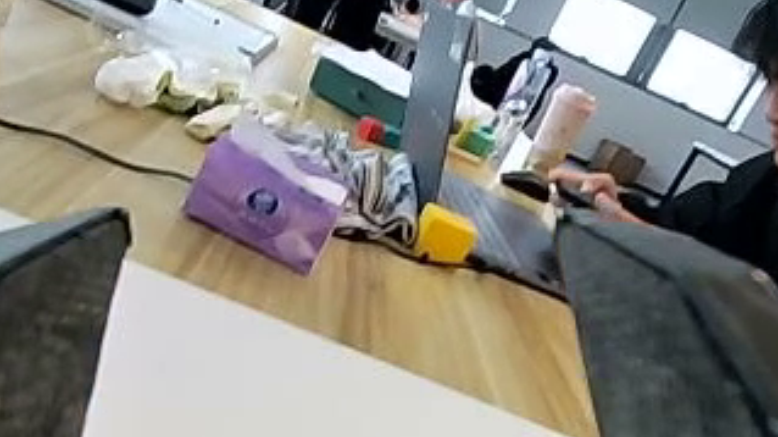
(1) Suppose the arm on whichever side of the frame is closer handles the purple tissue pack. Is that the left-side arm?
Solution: Yes.
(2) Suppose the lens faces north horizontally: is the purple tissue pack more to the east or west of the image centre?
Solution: West.
